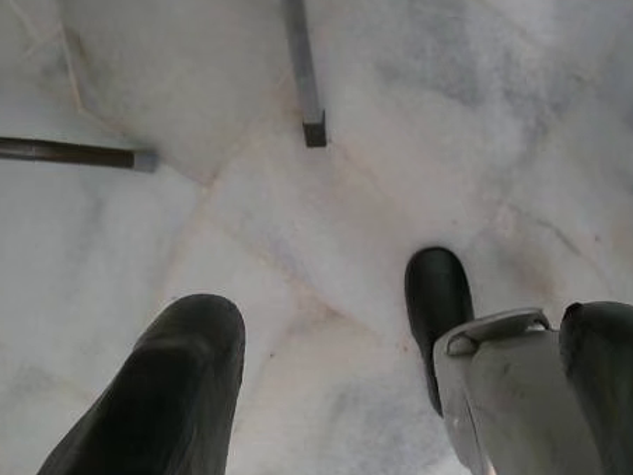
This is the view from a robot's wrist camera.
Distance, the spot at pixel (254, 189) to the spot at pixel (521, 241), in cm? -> 29.8
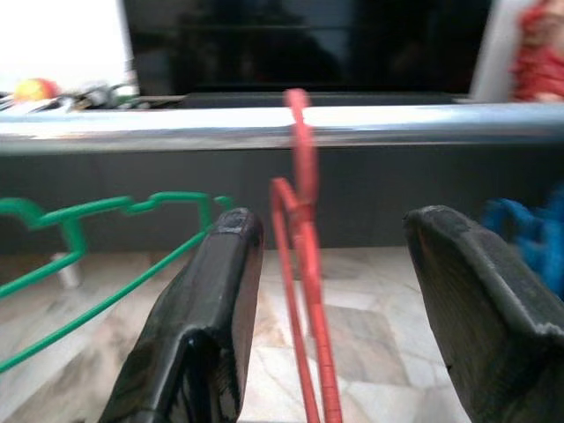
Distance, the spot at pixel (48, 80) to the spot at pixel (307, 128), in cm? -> 125.1
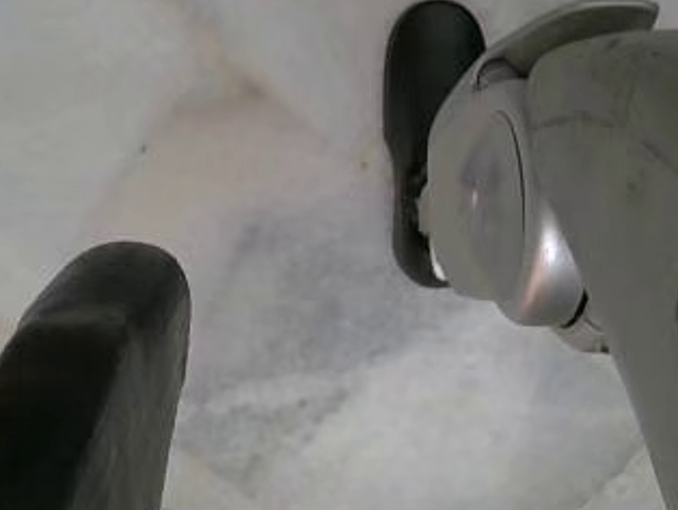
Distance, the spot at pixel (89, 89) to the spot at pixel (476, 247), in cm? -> 34.8
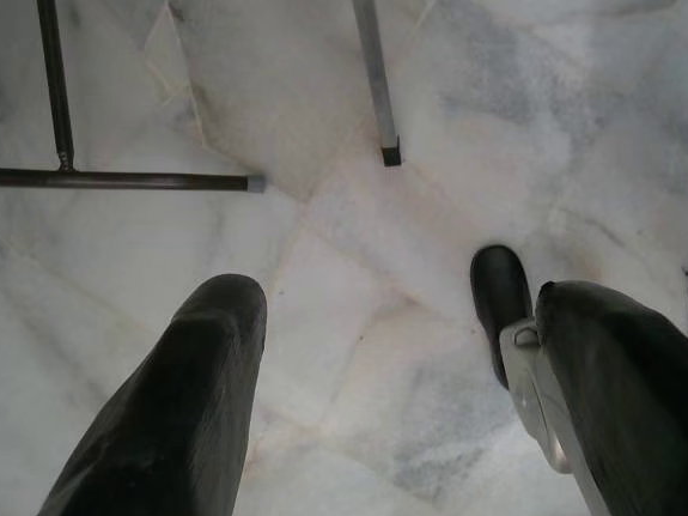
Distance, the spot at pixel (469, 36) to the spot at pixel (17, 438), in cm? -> 91.8
